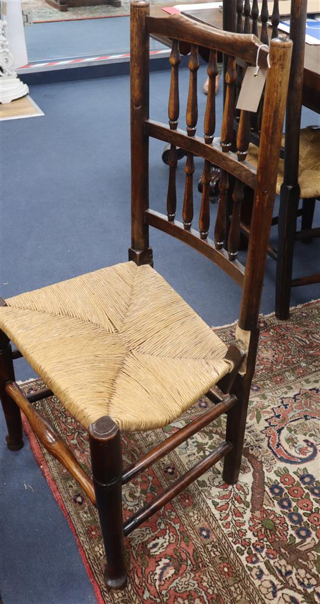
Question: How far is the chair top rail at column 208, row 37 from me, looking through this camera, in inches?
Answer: The chair top rail at column 208, row 37 sits about 65.7 inches away.

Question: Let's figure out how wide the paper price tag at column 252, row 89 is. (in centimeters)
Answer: Somewhere near 3.7 centimeters.

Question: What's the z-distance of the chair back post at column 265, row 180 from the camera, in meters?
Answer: Somewhere near 1.613 meters.

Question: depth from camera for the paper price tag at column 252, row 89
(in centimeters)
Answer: Roughly 161.6 centimeters.

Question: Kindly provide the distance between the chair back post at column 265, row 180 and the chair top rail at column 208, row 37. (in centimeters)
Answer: Straight line: 29.3 centimeters.

